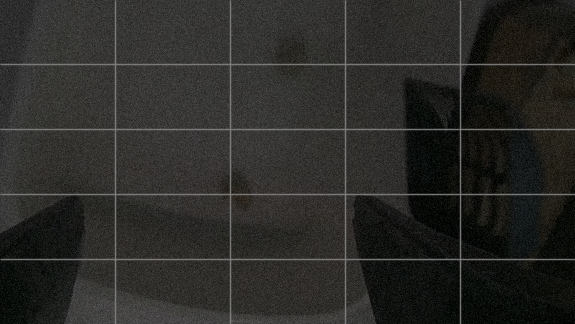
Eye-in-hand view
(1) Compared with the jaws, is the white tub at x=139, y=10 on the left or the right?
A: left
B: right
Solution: A
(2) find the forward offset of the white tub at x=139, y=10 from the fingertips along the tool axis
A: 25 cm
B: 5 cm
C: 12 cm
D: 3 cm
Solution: A
